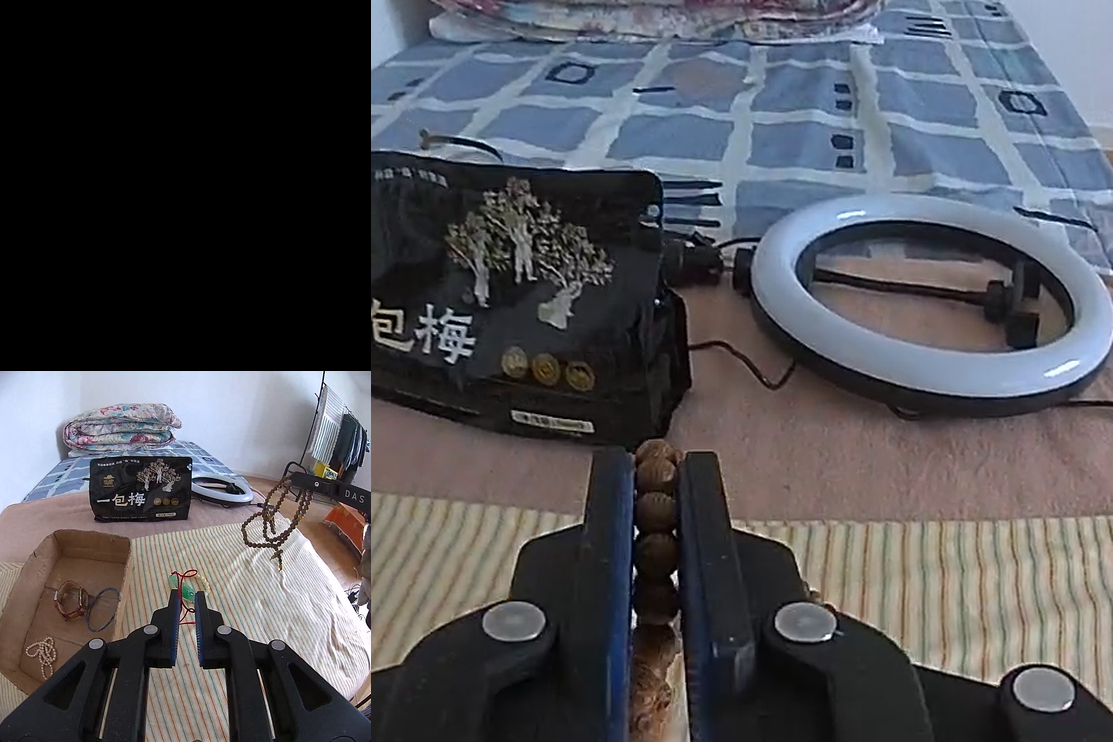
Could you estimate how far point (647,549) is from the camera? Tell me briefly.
Looks like 11.5 centimeters.

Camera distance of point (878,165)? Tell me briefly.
It's roughly 73.5 centimeters from the lens.

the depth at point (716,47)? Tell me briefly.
The depth is 101.7 centimeters.

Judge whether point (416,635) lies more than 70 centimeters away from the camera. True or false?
False.

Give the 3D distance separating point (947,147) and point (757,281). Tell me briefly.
My estimate is 39.5 centimeters.

